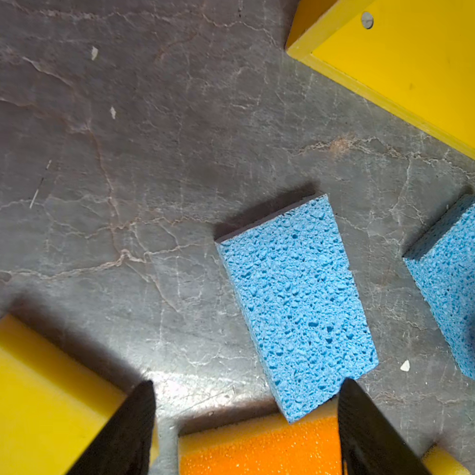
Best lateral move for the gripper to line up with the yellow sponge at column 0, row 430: left.
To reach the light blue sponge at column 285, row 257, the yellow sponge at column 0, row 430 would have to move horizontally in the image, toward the right.
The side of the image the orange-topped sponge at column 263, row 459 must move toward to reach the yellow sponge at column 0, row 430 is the left.
